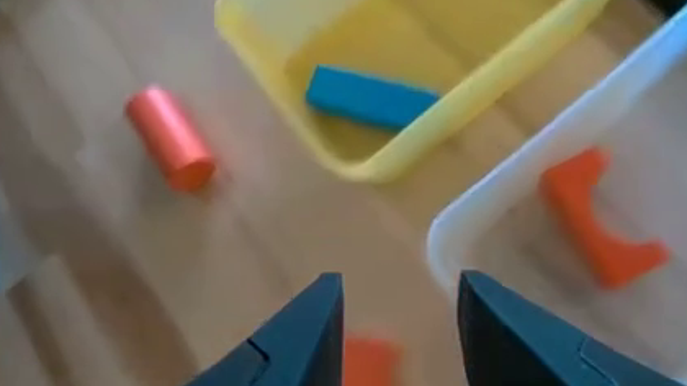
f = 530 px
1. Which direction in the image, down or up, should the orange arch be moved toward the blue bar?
Up.
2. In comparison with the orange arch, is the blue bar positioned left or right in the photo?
Left.
